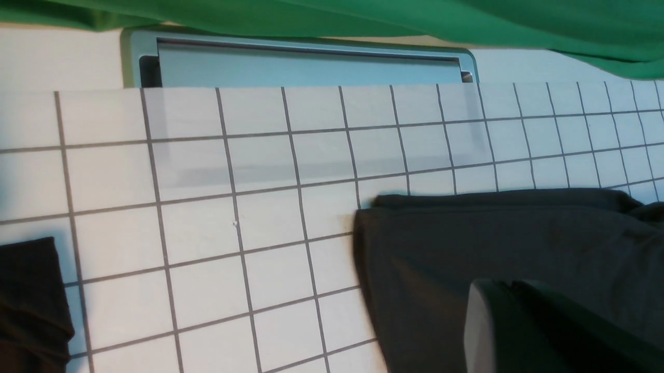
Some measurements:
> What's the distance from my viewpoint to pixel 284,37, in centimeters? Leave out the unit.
33.4
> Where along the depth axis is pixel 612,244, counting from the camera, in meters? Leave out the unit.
0.445
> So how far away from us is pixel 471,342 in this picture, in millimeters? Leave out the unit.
109
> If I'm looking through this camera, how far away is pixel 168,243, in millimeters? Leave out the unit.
284
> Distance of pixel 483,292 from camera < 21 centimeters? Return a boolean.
True
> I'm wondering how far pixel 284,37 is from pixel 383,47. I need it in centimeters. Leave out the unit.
8.3
